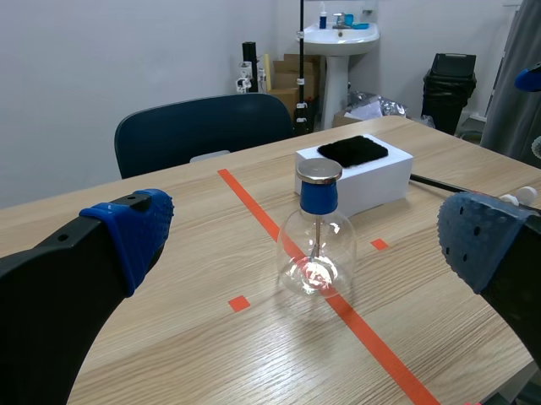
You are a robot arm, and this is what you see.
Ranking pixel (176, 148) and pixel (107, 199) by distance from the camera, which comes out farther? pixel (176, 148)
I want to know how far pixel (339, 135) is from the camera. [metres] 0.806
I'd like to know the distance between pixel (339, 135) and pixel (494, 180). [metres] 0.340
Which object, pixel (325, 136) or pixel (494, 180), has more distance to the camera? pixel (325, 136)
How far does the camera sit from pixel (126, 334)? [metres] 0.359
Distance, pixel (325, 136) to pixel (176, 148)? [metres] 0.359
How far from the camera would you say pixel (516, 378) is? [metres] 0.319
